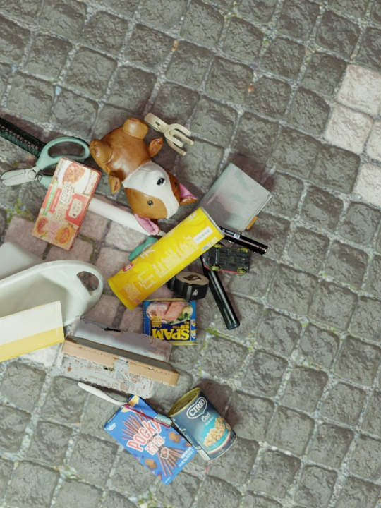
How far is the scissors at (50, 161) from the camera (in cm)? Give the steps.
Edge pixels: (9, 185), (78, 138)
True size across the line of sight ≈ 15.1 cm
Apparent size = √((78 − 9)² + (185 − 138)²) = 83 px
Focal length ≈ 650 px
Distance from the camera = focal length × true size / apparent size = 650 × 15.1 / 83 = 118.3 cm
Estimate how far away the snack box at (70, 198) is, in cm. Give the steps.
Edge pixels: (81, 163), (49, 243)
True size across the line of sight ≈ 15.4 cm
Apparent size = √((81 − 49)² + (243 − 163)²) = 86 px
Distance from the camera = focal length × true size / apparent size = 650 × 15.4 / 86 = 116.4 cm
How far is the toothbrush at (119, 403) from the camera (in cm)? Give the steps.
Edge pixels: (78, 382), (172, 421)
True size across the line of sight ≈ 18.1 cm
Apparent size = √((172 − 78)² + (421 − 382)²) = 102 px
Distance from the camera = focal length × true size / apparent size = 650 × 18.1 / 102 = 115.3 cm
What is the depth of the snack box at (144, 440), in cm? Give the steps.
Edge pixels: (117, 409), (183, 467)
True size across the line of sight ≈ 15.9 cm
Apparent size = √((183 − 117)² + (467 − 409)²) = 88 px
Distance from the camera = focal length × true size / apparent size = 650 × 15.9 / 88 = 117.4 cm
